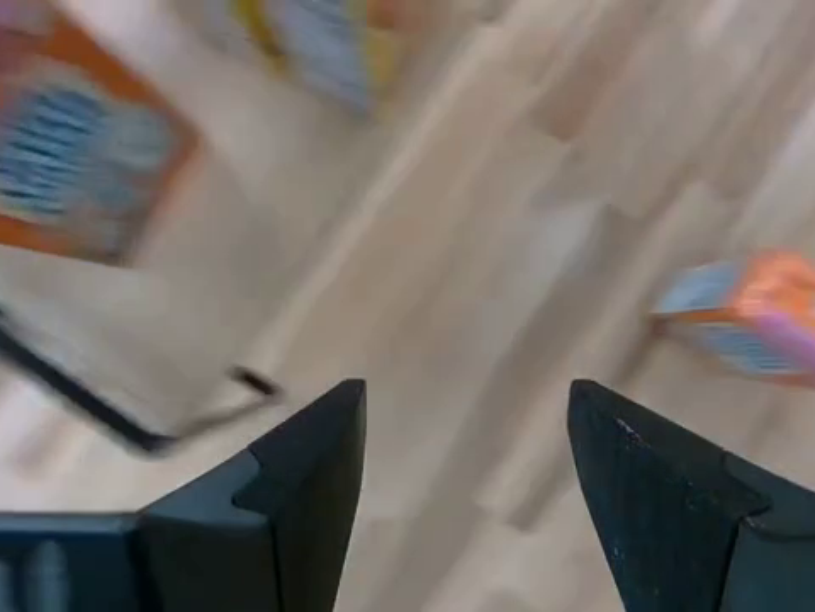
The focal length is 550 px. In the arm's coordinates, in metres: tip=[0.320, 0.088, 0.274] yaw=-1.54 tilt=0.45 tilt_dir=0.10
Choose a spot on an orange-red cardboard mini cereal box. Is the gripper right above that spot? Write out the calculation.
Orange-red cardboard mini cereal box: pixel (38, 145)
Where the gripper would land: (454, 376)
Gap right in the picture ≈ -0.133 m
Gap up in the picture ≈ 0.076 m
Picture right, in the arm's axes = (cos(yaw), sin(yaw)) = (cos(-1.54), sin(-1.54)) = (0.031, -1.000)
Picture up, in the arm's axes = (-sin(yaw), cos(yaw)) = (1.000, 0.031)
Move = gap right × picture right + gap up × picture up = -0.133 × (0.031, -1.000) + 0.076 × (1.000, 0.031) = (0.072, 0.135) m
Target = tip + move = (0.320, 0.088) + (0.072, 0.135) = (0.392, 0.223) m
Length of the move = √(0.072² + 0.135²) = 0.153 m
Lined up (within 0.02 m)? 0.153 ≥ 0.02, so no
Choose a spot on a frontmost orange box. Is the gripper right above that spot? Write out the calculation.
Frontmost orange box: pixel (763, 308)
Where the gripper would land: (454, 376)
Gap right in the picture ≈ 0.152 m
Gap up in the picture ≈ 0.036 m
Picture right, in the arm's axes = (cos(yaw), sin(yaw)) = (cos(-1.54), sin(-1.54)) = (0.031, -1.000)
Picture up, in the arm's axes = (-sin(yaw), cos(yaw)) = (1.000, 0.031)
Move = gap right × picture right + gap up × picture up = 0.152 × (0.031, -1.000) + 0.036 × (1.000, 0.031) = (0.041, -0.151) m
Target = tip + move = (0.320, 0.088) + (0.041, -0.151) = (0.361, -0.063) m
Length of the move = √(0.041² + (-0.151)²) = 0.156 m
Lined up (within 0.02 m)? 0.156 ≥ 0.02, so no
